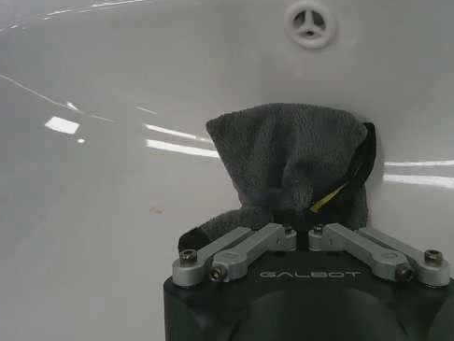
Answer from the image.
Could you tell me the width of the drain at pixel (309, 21)?
About 2.8 cm, judging by the image.

Distance from camera: which is greater, the drain at pixel (309, 21) or the washbasin at pixel (448, 8)?
The drain is the farther one.

Distance between the washbasin at pixel (448, 8) and the drain at pixel (309, 21) please
They're about 7.1 cm apart.

